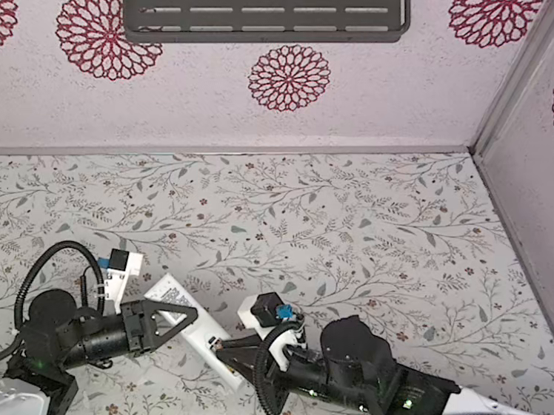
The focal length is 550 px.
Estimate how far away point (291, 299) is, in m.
0.995
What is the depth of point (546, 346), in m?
0.949
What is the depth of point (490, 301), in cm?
99.8
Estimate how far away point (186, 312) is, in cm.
75.4
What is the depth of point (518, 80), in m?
1.111
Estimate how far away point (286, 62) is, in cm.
112.1
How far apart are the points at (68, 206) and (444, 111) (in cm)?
84.0
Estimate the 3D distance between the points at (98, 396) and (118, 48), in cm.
64.9
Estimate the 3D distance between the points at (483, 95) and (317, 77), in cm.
36.6
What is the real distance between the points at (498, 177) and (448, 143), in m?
0.132
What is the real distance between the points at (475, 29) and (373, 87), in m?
0.213
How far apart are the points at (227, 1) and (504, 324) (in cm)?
74.3
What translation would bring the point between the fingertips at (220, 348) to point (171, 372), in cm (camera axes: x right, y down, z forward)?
-7.3, 8.3, 16.7
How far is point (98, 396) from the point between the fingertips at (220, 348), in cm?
26.6
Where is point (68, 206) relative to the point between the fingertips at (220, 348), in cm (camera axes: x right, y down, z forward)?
-29.6, -18.9, 39.5
